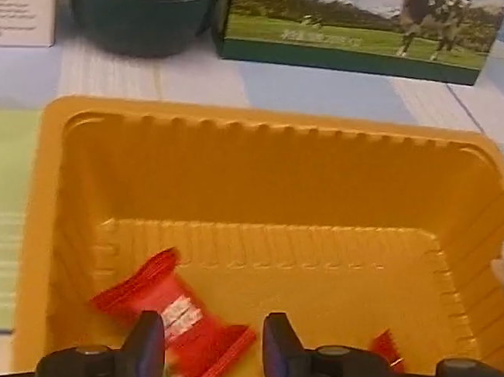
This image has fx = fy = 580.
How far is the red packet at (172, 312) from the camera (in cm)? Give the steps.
Physical size ≈ 6.3 cm
Edge pixels: (132, 275), (230, 366)
Apparent size = √((230 - 132)² + (366 - 275)²) = 134 px
Distance = focal length · physical size / apparent size = 580 · 6.3 / 134 = 27.3 cm
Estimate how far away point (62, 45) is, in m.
0.463
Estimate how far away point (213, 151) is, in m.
0.313
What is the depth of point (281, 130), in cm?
31.2
